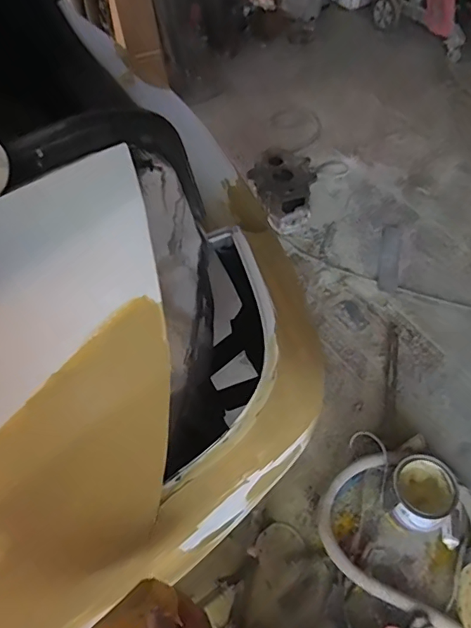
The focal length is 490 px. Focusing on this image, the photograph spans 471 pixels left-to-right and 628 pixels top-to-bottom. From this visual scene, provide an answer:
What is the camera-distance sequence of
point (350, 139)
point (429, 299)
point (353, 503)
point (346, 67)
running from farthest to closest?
point (346, 67)
point (350, 139)
point (429, 299)
point (353, 503)

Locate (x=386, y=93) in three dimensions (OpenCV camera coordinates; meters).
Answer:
(0.719, -1.055, 2.314)

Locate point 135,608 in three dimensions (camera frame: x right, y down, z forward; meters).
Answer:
(-0.103, 0.302, 0.497)

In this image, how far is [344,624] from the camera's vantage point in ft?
3.571

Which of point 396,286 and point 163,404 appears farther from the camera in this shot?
point 396,286

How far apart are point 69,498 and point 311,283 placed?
4.551 feet

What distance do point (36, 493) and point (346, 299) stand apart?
1.410 meters

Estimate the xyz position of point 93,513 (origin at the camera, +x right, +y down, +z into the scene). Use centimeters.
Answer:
(-12.9, 18.1, 44.0)

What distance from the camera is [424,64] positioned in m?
2.415

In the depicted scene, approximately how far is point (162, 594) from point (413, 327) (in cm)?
126.5

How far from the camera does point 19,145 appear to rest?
0.418 meters

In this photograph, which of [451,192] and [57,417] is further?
[451,192]

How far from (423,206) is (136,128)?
1.685m

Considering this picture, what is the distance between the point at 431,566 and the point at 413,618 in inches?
5.69

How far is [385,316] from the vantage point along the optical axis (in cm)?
161.0

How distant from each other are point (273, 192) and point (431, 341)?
0.758 metres

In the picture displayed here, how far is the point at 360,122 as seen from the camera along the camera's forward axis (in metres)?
2.216

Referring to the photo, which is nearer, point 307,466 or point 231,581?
point 231,581

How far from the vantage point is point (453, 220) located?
186.0 centimetres

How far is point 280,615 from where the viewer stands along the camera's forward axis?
111.2 cm

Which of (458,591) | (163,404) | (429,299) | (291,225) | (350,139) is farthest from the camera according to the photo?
(350,139)

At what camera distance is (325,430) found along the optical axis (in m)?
1.393

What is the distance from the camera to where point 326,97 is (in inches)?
92.43
